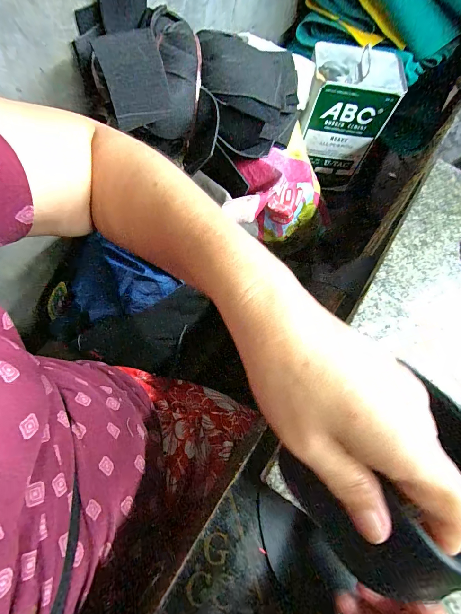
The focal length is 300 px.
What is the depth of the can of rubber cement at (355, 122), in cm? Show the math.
Opposite edges: (366, 46), (338, 190)
True size ≈ 29.1 cm
Size in the image = √((366 - 338)² + (190 - 46)²) = 147 px
Depth = focal length · true size / size in the image = 300 · 29.1 / 147 = 59.4 cm
